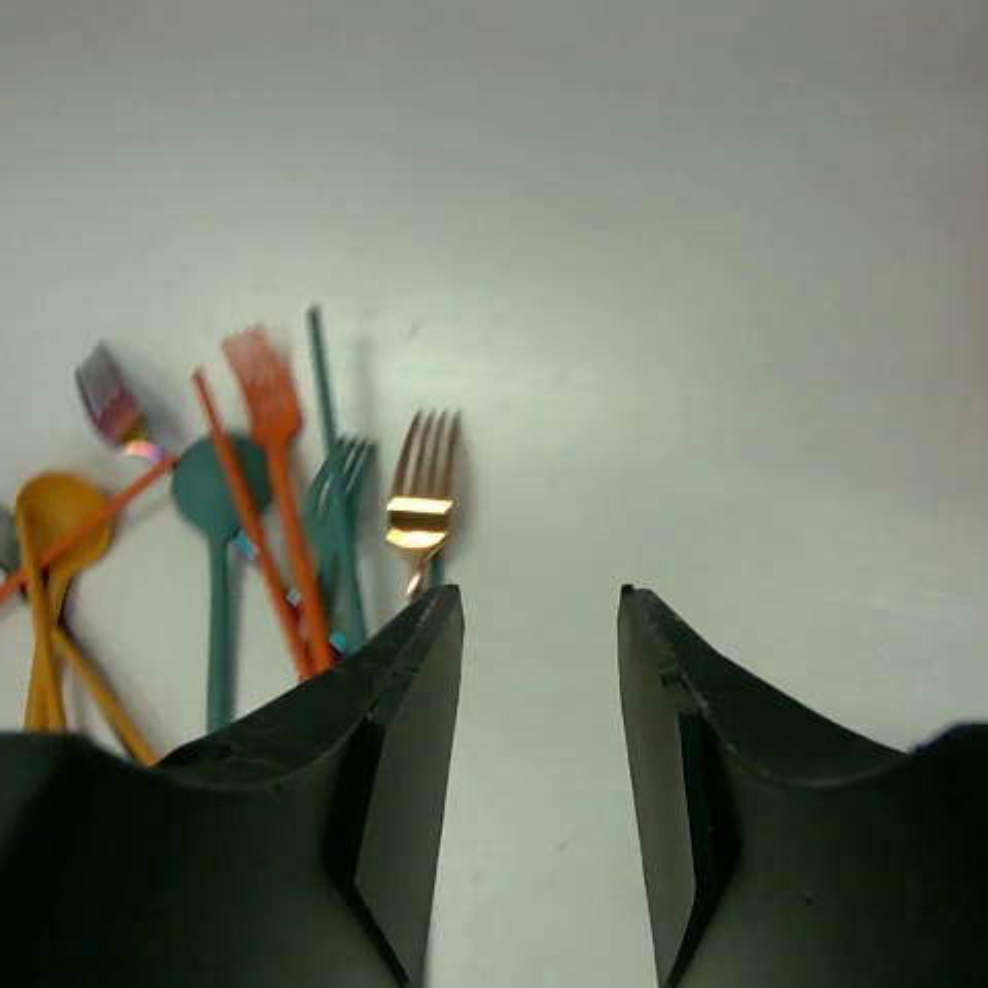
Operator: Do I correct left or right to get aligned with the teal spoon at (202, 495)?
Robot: left
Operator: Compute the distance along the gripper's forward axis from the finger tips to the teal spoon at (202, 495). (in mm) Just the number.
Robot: 134
